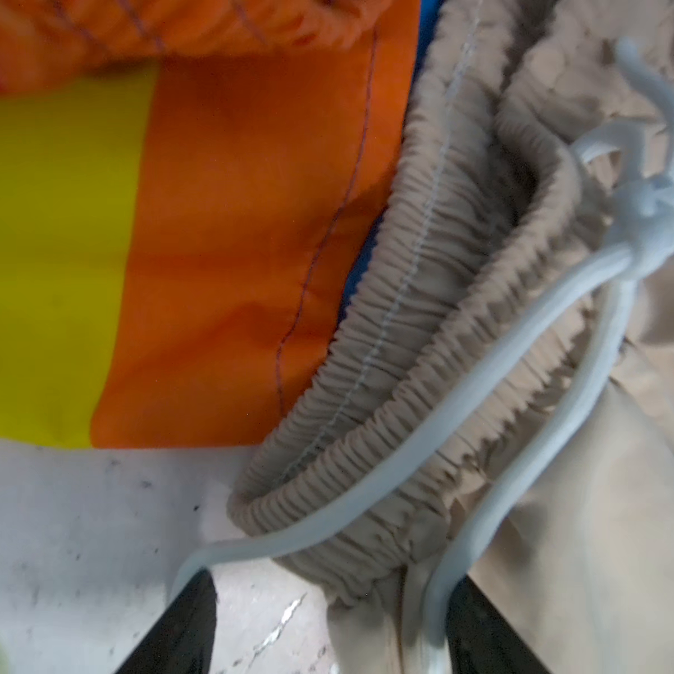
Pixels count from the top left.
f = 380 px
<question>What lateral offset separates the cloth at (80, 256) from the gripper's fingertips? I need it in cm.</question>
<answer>4.4 centimetres to the left</answer>
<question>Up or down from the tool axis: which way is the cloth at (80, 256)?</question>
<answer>up</answer>
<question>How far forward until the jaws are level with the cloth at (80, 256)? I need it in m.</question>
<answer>0.009 metres</answer>
